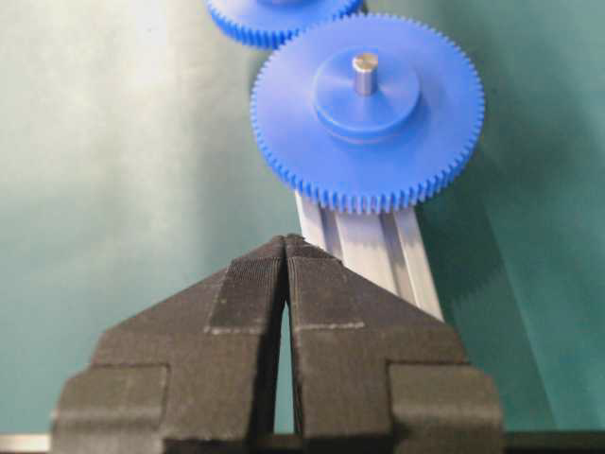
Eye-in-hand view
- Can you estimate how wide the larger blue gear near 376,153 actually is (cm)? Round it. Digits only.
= 12
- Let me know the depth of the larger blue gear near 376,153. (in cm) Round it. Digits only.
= 30
